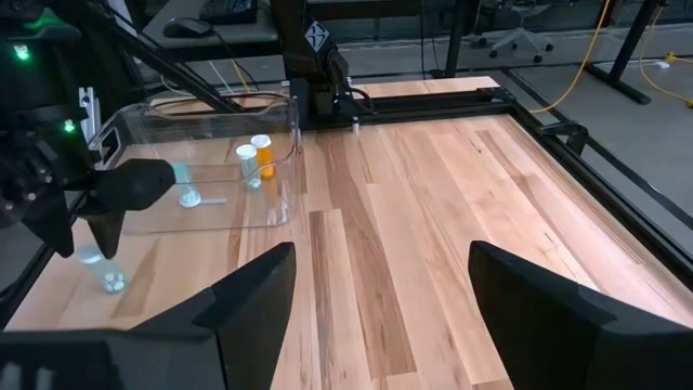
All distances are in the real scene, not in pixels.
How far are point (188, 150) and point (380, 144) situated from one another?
0.333 metres

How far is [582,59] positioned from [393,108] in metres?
3.537

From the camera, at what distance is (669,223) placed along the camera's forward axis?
1661 millimetres

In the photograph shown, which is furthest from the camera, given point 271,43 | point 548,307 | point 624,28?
point 624,28

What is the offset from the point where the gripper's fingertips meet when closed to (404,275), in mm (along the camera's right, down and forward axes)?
(47, 74, 292)

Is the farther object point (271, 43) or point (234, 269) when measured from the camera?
point (271, 43)

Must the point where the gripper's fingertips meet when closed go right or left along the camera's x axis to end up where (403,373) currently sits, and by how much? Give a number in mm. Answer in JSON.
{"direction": "right", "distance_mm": 35}

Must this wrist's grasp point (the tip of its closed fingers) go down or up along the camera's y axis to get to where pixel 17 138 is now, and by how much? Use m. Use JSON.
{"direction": "up", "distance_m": 0.058}

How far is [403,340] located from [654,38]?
482.1cm

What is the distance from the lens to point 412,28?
3.426m

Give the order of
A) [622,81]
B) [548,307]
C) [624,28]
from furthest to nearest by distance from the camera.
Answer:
1. [624,28]
2. [622,81]
3. [548,307]

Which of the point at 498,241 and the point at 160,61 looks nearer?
the point at 498,241

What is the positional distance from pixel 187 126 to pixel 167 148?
0.053m

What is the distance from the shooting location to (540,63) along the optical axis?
10.709ft

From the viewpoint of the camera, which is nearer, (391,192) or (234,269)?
(234,269)

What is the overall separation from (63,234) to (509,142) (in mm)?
625

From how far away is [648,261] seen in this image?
0.414 metres

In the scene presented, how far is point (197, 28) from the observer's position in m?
0.863

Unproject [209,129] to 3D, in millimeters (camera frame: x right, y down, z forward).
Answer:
(-256, -115, 620)

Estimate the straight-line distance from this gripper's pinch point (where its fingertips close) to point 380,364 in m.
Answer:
0.258

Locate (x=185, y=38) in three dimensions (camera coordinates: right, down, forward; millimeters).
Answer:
(-419, -388, 866)

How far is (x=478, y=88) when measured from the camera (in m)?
0.758

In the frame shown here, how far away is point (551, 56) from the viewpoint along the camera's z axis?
132.82 inches

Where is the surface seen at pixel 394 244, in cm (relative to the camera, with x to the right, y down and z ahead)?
(5.1, 6.2, 44.0)

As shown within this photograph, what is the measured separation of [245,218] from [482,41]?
362.7 centimetres

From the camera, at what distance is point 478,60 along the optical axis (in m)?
3.321

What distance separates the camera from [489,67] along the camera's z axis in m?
3.175
